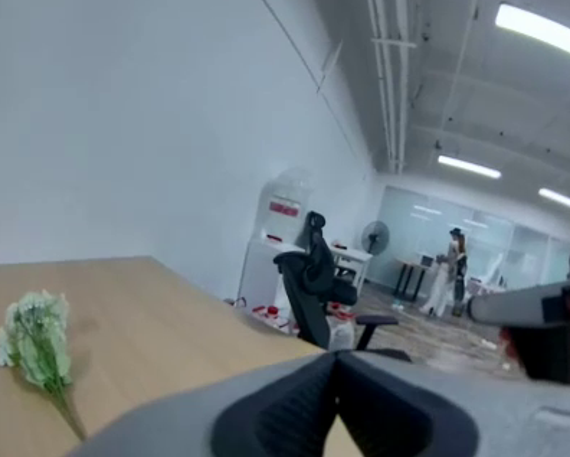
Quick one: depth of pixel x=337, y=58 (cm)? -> 176.6
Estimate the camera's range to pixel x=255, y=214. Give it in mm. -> 1484
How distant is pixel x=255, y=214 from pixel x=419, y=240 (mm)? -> 4194
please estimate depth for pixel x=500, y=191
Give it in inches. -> 131.5
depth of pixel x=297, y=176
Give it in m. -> 1.416
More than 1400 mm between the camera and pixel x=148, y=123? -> no
